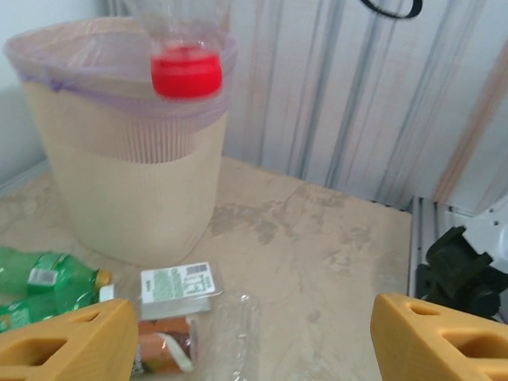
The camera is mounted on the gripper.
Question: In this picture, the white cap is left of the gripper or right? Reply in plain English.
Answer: The white cap lies to the gripper's left.

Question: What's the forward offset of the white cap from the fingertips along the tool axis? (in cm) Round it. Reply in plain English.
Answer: To be level with the white cap, the gripper must still advance 27 centimeters.

